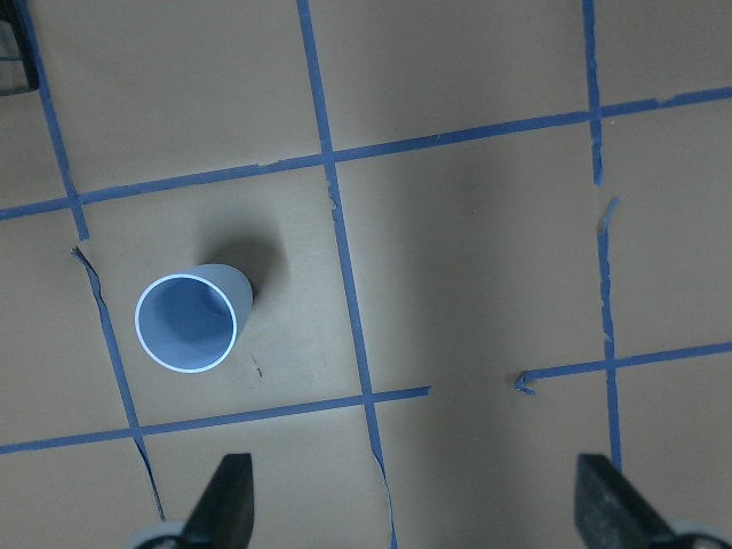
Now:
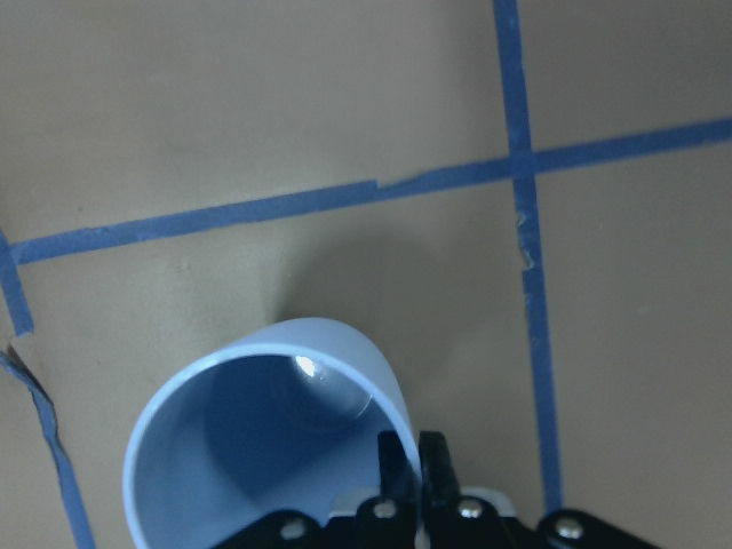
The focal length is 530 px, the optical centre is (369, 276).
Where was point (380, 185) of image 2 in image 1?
[260, 167]
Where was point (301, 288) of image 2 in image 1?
[222, 218]
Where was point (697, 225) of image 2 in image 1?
[415, 188]
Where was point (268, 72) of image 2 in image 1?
[204, 112]
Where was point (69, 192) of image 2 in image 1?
[108, 169]
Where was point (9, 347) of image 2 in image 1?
[76, 246]
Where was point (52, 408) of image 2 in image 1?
[97, 279]
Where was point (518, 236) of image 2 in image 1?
[328, 192]
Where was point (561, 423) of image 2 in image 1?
[356, 290]
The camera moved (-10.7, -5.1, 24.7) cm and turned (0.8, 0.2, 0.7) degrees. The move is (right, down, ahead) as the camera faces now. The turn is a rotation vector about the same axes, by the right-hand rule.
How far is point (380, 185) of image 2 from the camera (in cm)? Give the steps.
Match in image 1: (260, 167)
Lens distortion: small
Corrected for the turn = (260, 167) rotated by (-0.8, -0.2, -0.7) degrees = (257, 176)
Shift in x = 257 − 380 = -123 px
Pixels from centre = 257 − 369 = -112 px
Depth = (focal length × move right − pixels from centre × move ahead) / shift = (530 × (-10.7) − (-112) × 24.7) / (-123) = (-5671 − (-2766.4)) / (-123) = -2904.6 / (-123) = 23.6 cm
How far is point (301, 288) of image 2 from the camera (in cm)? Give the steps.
Match in image 1: (222, 218)
Lens distortion: small
Corrected for the turn = (222, 218) rotated by (-0.8, -0.2, -0.7) degrees = (220, 227)
Shift in x = 220 − 301 = -81 px
Pixels from centre = 220 − 369 = -149 px
Depth = (focal length × move right − pixels from centre × move ahead) / shift = (530 × (-10.7) − (-149) × 24.7) / (-81) = (-5671 − (-3680.3)) / (-81) = -1990.7 / (-81) = 24.6 cm
